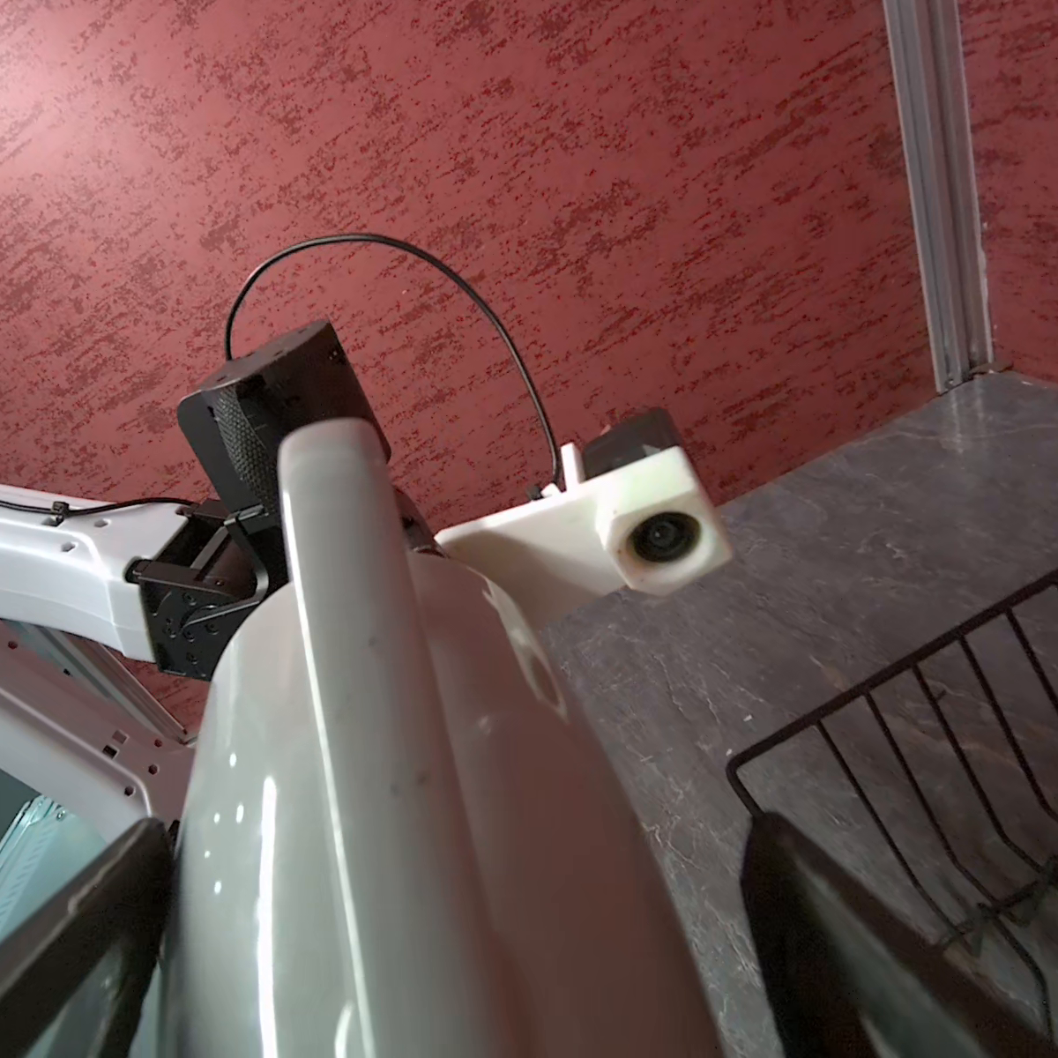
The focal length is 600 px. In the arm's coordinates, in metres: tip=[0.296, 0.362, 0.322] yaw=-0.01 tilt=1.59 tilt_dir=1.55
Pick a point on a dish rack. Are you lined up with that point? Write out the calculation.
Dish rack: pixel (1051, 784)
Spot straight below the gripper: below the image
Offset right in the image ≈ 0.212 m
Offset up in the image ≈ 0.160 m
Image right, in the arm's axes = (cos(yaw), sin(yaw)) = (cos(-0.01), sin(-0.01)) = (1.000, -0.010)
Image up, in the arm's axes = (-sin(yaw), cos(yaw)) = (0.010, 1.000)
Move = offset right · image right + offset up · image up = 0.212 · (1.000, -0.010) + 0.160 · (0.010, 1.000) = (0.214, 0.158) m
Target = tip + move = (0.296, 0.362) + (0.214, 0.158) = (0.510, 0.520) m
Length of the move = √(0.214² + 0.158²) = 0.266 m
Lined up (within 0.02 m)? 0.266 ≥ 0.02, so no
